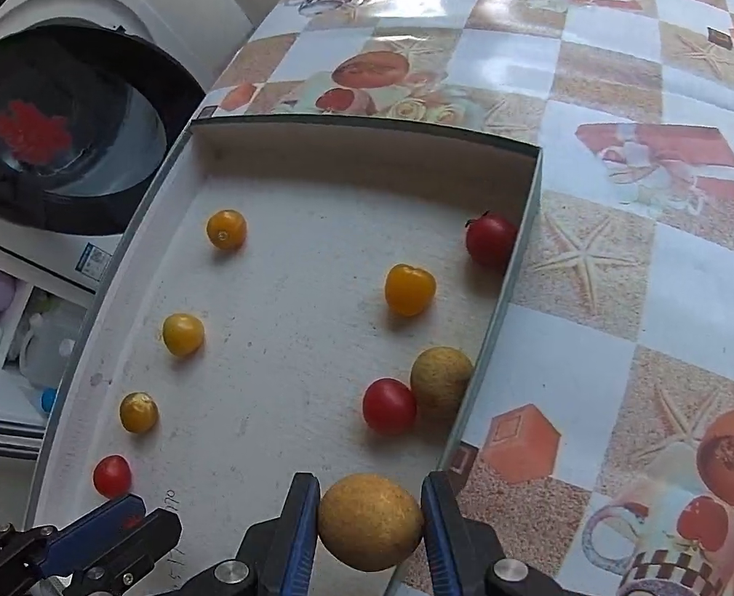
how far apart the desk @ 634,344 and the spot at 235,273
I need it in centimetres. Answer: 19.7 centimetres
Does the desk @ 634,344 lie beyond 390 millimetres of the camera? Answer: no
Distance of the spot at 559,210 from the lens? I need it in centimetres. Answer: 19.4 centimetres
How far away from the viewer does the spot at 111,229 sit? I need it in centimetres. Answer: 77.6 centimetres
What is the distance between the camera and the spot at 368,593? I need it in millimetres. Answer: 153 millimetres
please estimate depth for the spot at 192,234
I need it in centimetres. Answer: 25.9 centimetres
